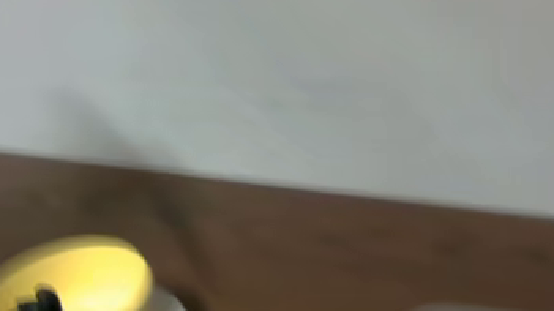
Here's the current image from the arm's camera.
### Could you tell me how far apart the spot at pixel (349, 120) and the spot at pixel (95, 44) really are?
It's about 0.349 m.

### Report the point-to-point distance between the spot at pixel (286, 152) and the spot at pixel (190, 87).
Somewhere around 0.150 m.

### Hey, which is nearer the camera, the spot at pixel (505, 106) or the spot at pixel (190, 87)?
The nearer one is the spot at pixel (505, 106).

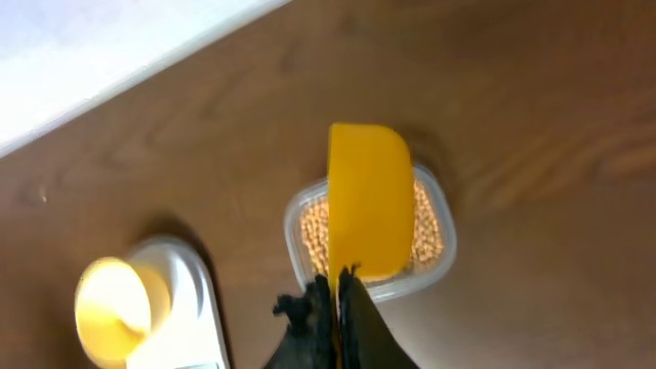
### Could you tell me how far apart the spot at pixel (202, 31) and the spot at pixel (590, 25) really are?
It's about 0.469 m.

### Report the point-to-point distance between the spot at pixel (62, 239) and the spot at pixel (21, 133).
Somewhere around 0.196 m.

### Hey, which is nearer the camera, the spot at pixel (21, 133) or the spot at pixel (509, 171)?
The nearer one is the spot at pixel (509, 171).

